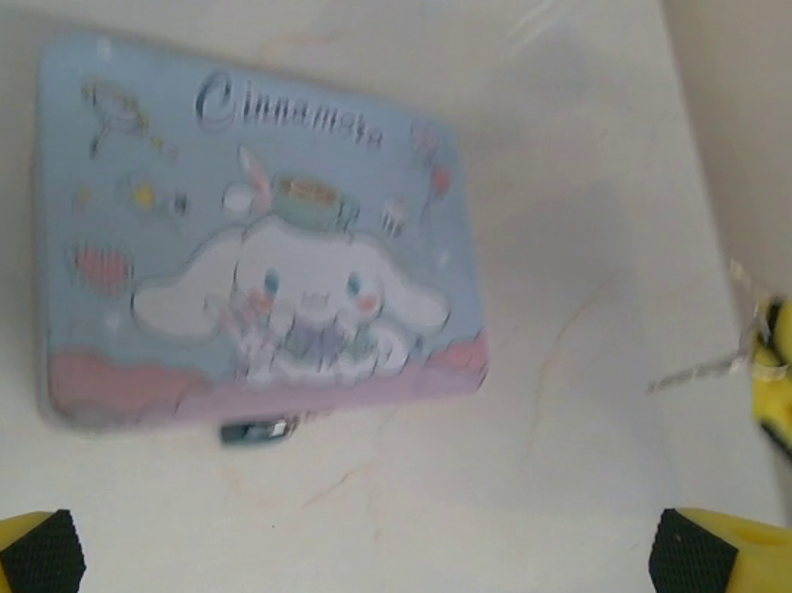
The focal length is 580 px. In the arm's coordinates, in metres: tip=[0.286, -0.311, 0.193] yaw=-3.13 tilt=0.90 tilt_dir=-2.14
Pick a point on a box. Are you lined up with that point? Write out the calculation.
Box: pixel (265, 254)
Spot straight below the gripper: (118, 507)
Gap right in the image ≈ 0.025 m
Gap up in the image ≈ 0.088 m
Image right, in the arm's axes = (cos(yaw), sin(yaw)) = (cos(-3.13), sin(-3.13)) = (-1.000, -0.012)
Image up, in the arm's axes = (-sin(yaw), cos(yaw)) = (0.012, -1.000)
Move = gap right · image right + gap up · image up = 0.025 · (-1.000, -0.012) + 0.088 · (0.012, -1.000) = (-0.024, -0.088) m
Target = tip + move = (0.286, -0.311) + (-0.024, -0.088) = (0.262, -0.399) m
Distance to move = √((-0.024)² + (-0.088)²) = 0.091 m
Lined up (within 0.02 m)? 0.091 ≥ 0.02, so no
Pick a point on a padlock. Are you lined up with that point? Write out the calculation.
Padlock: pixel (256, 433)
Spot straight below the gripper: (118, 507)
Gap right in the image ≈ 0.057 m
Gap up in the image ≈ 0.031 m
Image right, in the arm's axes = (cos(yaw), sin(yaw)) = (cos(-3.13), sin(-3.13)) = (-1.000, -0.012)
Image up, in the arm's axes = (-sin(yaw), cos(yaw)) = (0.012, -1.000)
Move = gap right · image right + gap up · image up = 0.057 · (-1.000, -0.012) + 0.031 · (0.012, -1.000) = (-0.057, -0.032) m
Target = tip + move = (0.286, -0.311) + (-0.057, -0.032) = (0.229, -0.343) m
Distance to move = √((-0.057)² + (-0.032)²) = 0.065 m
Lined up (within 0.02 m)? 0.065 ≥ 0.02, so no
